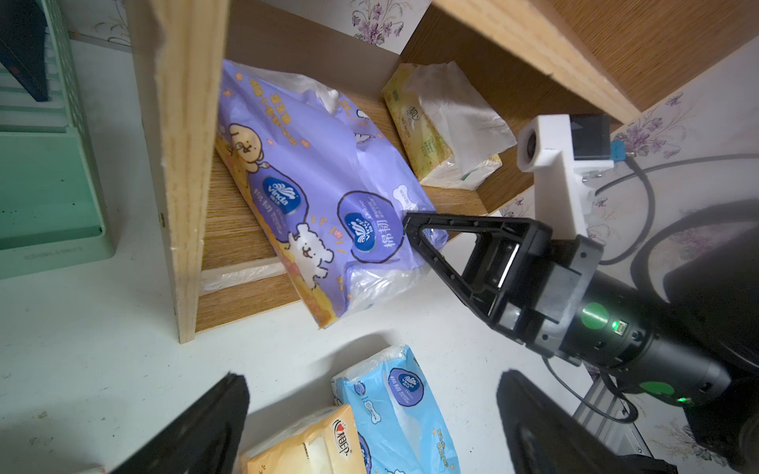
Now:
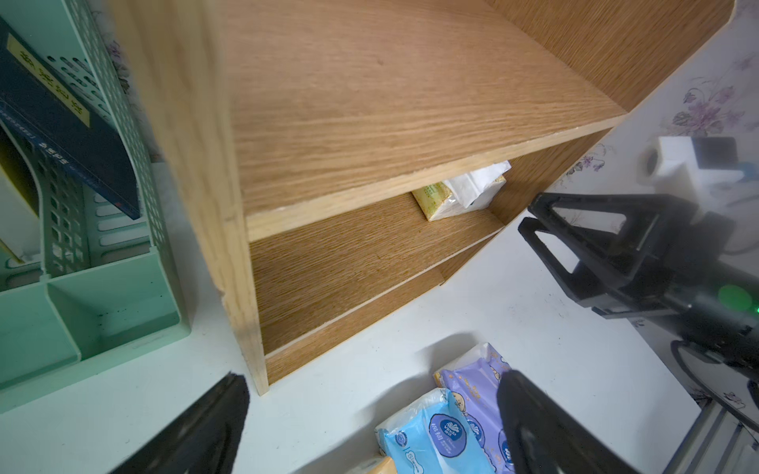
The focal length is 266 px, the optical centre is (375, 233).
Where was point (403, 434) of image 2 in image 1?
[362, 384]
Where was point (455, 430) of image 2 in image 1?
[413, 383]
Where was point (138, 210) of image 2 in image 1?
[46, 90]
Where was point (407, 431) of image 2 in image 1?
[366, 382]
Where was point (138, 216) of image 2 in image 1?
[45, 98]
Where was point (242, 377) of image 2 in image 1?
on the gripper
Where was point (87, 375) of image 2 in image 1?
out of view
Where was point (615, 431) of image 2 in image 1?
hidden
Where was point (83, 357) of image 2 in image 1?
out of view
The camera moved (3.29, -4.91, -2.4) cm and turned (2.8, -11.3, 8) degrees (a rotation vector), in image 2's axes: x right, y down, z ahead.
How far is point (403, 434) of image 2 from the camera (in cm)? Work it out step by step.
Match in image 1: (362, 384)
Lens distortion: small, but non-square pixels can throw off triangulation
Estimated depth ≈ 30.5 cm
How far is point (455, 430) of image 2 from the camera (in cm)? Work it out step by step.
Match in image 1: (413, 383)
Lens distortion: small, but non-square pixels can throw off triangulation
Estimated depth ≈ 31.2 cm
